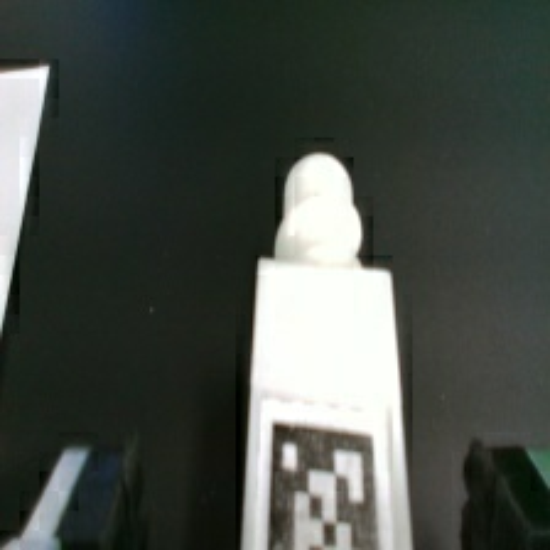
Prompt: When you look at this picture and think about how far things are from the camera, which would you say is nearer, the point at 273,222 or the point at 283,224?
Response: the point at 283,224

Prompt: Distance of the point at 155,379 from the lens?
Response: 11.2cm

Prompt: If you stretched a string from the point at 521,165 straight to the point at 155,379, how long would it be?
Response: 13.5cm

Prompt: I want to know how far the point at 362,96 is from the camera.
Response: 15.5cm

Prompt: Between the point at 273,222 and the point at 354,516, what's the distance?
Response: 7.4cm

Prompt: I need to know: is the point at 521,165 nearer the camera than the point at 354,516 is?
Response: no

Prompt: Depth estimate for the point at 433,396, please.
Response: 11.1cm

